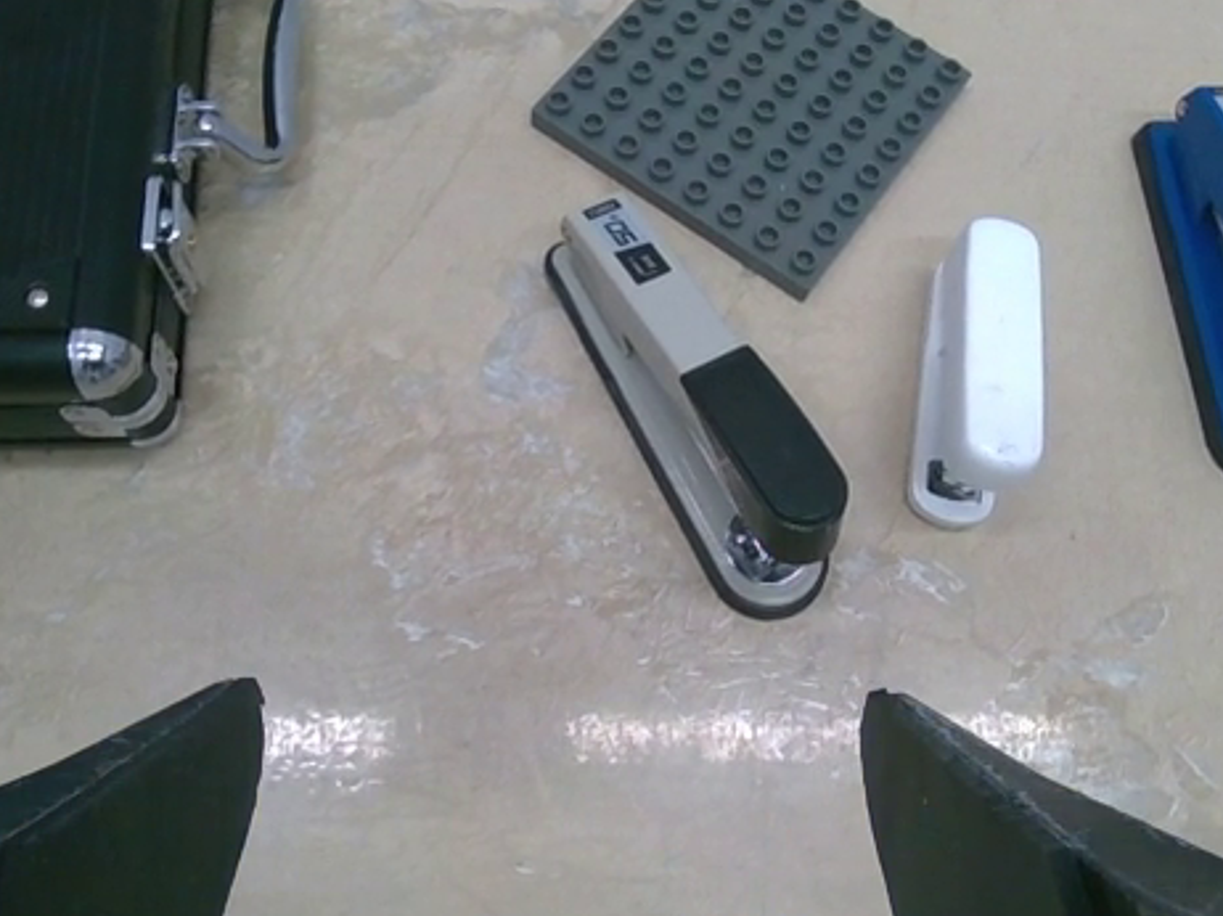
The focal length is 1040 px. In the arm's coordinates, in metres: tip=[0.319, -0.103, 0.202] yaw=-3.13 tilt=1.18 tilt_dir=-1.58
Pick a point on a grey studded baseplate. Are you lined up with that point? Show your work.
Grey studded baseplate: at (745, 96)
Where the gripper would land if lowered vertically: (550, 813)
Offset right in the image ≈ 0.071 m
Offset up in the image ≈ 0.270 m
Image right, in the arm's axes = (cos(yaw), sin(yaw)) = (cos(-3.13), sin(-3.13)) = (-1.000, -0.012)
Image up, in the arm's axes = (-sin(yaw), cos(yaw)) = (0.012, -1.000)
Move = offset right × image right + offset up × image up = 0.071 × (-1.000, -0.012) + 0.270 × (0.012, -1.000) = (-0.068, -0.271) m
Goal = tip + move = (0.319, -0.103) + (-0.068, -0.271) = (0.251, -0.374) m
Distance to move = √((-0.068)² + (-0.271)²) = 0.279 m
Lined up (within 0.02 m)? 0.279 ≥ 0.02, so no
